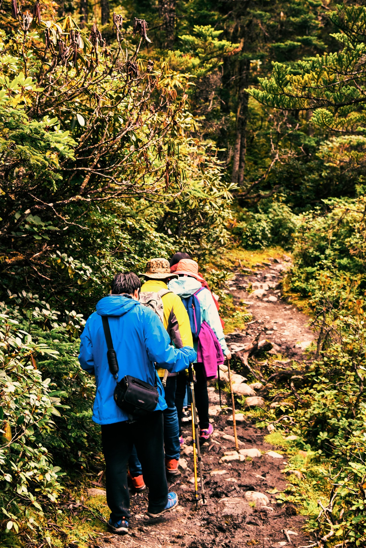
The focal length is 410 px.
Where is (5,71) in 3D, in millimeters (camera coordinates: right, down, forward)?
(-1774, -2024, 4105)

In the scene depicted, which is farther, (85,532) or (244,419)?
(244,419)

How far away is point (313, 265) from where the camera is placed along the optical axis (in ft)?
39.0

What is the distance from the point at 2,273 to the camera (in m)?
4.29

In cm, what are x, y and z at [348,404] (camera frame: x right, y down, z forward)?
(212, 167, 527)

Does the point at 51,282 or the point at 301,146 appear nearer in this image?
the point at 51,282

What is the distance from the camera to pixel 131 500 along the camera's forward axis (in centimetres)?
414

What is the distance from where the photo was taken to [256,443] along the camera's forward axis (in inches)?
222

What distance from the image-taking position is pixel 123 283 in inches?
136

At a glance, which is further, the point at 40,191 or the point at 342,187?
the point at 342,187

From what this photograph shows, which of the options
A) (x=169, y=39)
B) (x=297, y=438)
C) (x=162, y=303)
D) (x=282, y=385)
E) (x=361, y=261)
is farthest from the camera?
(x=169, y=39)

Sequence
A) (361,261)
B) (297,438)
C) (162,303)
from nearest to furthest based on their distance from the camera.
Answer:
(162,303), (297,438), (361,261)

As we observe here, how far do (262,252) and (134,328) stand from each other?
12.7 m

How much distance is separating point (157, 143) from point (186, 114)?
193cm

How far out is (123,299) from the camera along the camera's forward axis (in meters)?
3.34

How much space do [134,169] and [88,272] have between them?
1.45 m

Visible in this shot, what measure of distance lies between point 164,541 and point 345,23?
307 inches

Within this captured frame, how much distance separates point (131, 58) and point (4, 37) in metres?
1.59

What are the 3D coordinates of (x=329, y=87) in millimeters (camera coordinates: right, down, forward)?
(2602, -3301, 7281)

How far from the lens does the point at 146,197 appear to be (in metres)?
5.47

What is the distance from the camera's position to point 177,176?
504 centimetres

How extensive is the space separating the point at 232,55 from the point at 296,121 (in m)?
4.51

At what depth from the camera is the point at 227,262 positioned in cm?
1385
